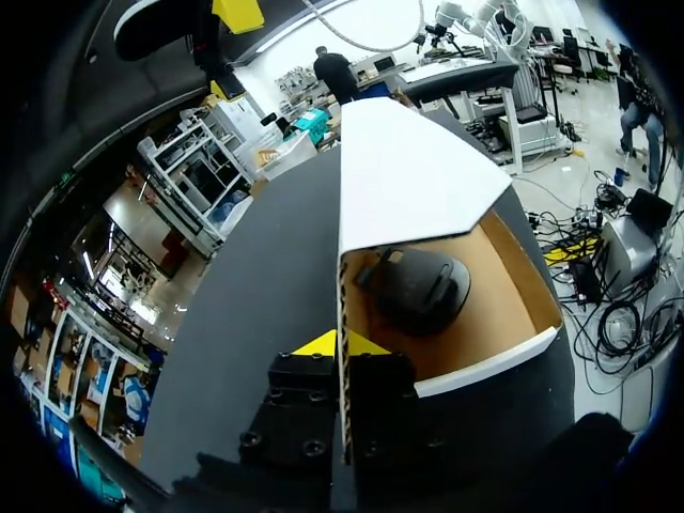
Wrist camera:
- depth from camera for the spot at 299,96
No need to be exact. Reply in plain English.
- It's 4.1 m away.
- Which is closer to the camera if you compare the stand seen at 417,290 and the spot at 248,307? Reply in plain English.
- The stand seen at 417,290 is nearer the lens.
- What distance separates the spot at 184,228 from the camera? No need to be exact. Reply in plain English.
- 2.7 m.
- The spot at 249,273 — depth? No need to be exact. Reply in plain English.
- Estimated at 0.4 m.
